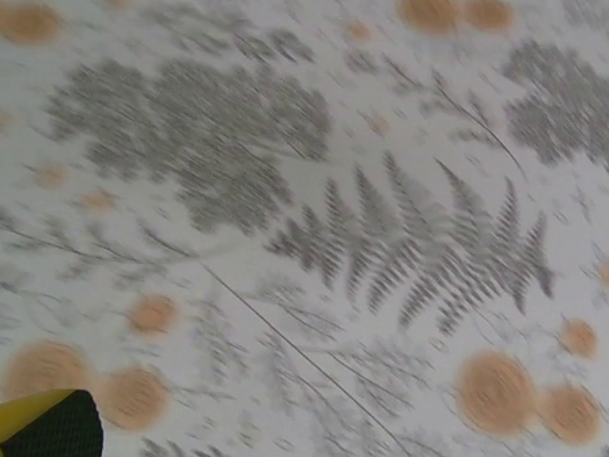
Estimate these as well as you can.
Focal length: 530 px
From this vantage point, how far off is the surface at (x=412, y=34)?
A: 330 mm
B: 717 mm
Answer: A: 330 mm
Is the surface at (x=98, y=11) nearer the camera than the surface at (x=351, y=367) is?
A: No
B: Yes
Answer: A: No
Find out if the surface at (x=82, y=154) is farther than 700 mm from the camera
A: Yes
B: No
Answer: B: No
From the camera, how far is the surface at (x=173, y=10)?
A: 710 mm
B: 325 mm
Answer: B: 325 mm
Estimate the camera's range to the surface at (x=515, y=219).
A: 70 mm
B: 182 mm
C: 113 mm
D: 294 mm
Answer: D: 294 mm
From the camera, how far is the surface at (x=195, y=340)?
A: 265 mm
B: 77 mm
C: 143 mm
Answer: A: 265 mm
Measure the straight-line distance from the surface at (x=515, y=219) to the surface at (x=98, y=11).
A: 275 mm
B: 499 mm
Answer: A: 275 mm
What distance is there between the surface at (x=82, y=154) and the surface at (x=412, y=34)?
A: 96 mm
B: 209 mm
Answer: B: 209 mm
